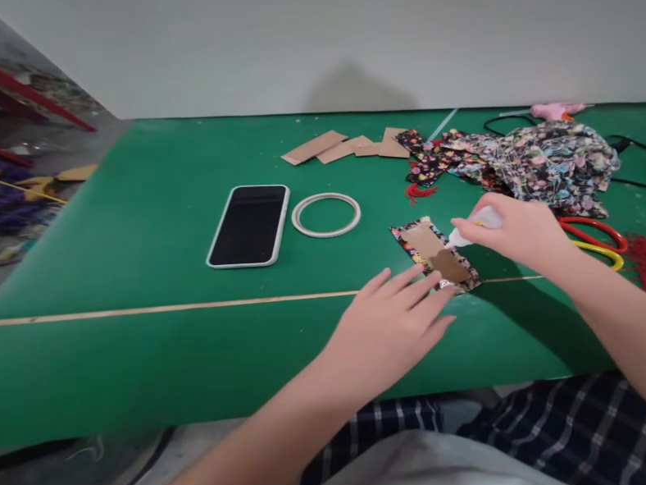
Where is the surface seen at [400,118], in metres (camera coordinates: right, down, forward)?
(0.138, -0.309, 0.449)

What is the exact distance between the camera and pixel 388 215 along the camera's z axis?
341 millimetres

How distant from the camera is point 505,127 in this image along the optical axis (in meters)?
0.377

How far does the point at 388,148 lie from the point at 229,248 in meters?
0.302

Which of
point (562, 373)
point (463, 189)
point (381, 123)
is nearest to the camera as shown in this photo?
point (562, 373)

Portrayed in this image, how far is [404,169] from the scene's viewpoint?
382 millimetres

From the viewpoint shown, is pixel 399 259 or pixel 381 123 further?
pixel 381 123

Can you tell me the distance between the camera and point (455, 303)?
0.865ft

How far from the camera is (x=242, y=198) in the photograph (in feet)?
1.299

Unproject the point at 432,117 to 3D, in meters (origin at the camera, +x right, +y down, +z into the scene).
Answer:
(0.199, -0.318, 0.435)

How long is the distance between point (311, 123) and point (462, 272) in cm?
43.1

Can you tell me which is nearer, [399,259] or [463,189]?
[399,259]

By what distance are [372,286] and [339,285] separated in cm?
7.1

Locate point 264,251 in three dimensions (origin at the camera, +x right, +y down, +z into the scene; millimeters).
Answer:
(-63, 13, 345)

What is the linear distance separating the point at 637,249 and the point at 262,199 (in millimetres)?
502

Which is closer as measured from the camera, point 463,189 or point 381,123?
point 463,189

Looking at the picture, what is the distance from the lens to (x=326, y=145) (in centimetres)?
43.6

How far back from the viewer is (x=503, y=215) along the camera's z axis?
0.184 m

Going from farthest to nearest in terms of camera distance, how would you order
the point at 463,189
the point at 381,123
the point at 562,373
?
the point at 381,123
the point at 463,189
the point at 562,373

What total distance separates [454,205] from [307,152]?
0.263 m

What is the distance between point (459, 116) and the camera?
425mm

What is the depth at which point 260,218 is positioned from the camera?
0.371 metres

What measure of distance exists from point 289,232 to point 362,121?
1.022ft
